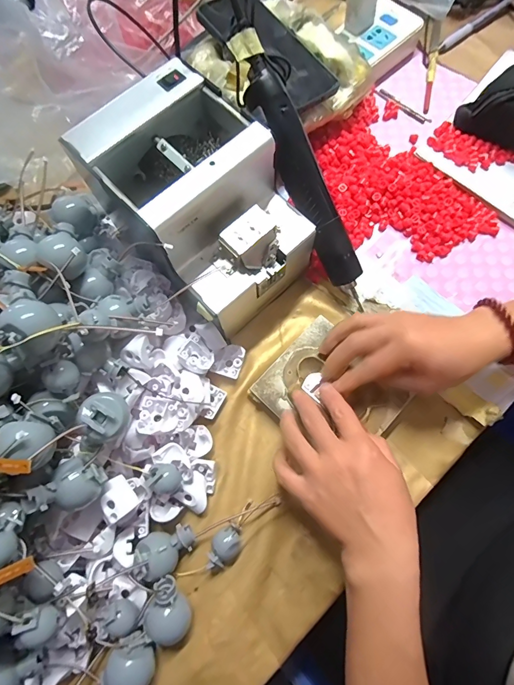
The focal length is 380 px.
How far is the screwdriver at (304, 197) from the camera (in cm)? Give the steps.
Opposite edges: (249, 60), (361, 311)
Physical size parallel to the image plane ≈ 26.5 cm
Size in the image = √((361 - 249)² + (311 - 60)²) = 275 px
Distance = focal length × physical size / size in the image = 380 × 26.5 / 275 = 36.6 cm
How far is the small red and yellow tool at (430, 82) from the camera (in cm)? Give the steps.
Opposite edges: (434, 51), (425, 114)
Physical size parallel to the image plane ≈ 8.0 cm
Size in the image = √((434 - 425)² + (114 - 51)²) = 64 px
Distance = focal length × physical size / size in the image = 380 × 8.0 / 64 = 47.5 cm
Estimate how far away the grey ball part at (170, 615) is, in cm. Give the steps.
Opposite edges: (167, 575), (167, 647)
Physical size parallel to the image plane ≈ 5.9 cm
Size in the image = 647 - 575 = 72 px
Distance = focal length × physical size / size in the image = 380 × 5.9 / 72 = 31.1 cm
